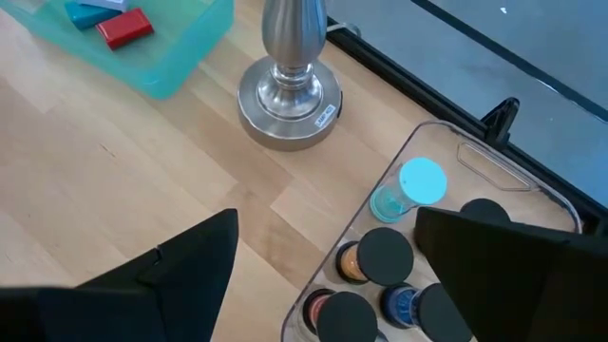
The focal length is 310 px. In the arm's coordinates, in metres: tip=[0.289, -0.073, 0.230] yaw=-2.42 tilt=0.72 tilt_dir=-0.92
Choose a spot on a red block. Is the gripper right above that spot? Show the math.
Red block: pixel (127, 27)
Going straight down, the gripper lands at: (299, 266)
Offset right in the image ≈ -0.232 m
Offset up in the image ≈ 0.303 m
Image right, in the arm's axes = (cos(yaw), sin(yaw)) = (cos(-2.42), sin(-2.42)) = (-0.751, -0.661)
Image up, in the arm's axes = (-sin(yaw), cos(yaw)) = (0.661, -0.751)
Move = offset right * image right + offset up * image up = -0.232 * (-0.751, -0.661) + 0.303 * (0.661, -0.751) = (0.375, -0.074) m
Goal = tip + move = (0.289, -0.073) + (0.375, -0.074) = (0.664, -0.147) m
Length of the move = sqrt(0.375^2 + (-0.074)^2) = 0.382 m
Lined up (within 0.02 m)? 0.382 >= 0.02, so no
